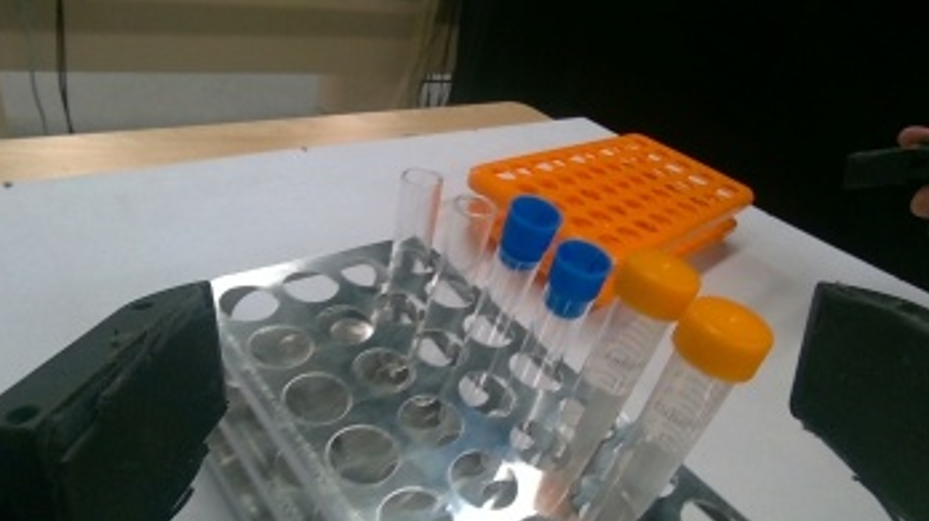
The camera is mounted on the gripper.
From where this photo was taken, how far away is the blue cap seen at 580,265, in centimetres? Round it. 16
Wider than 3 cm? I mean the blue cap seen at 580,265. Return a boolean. false
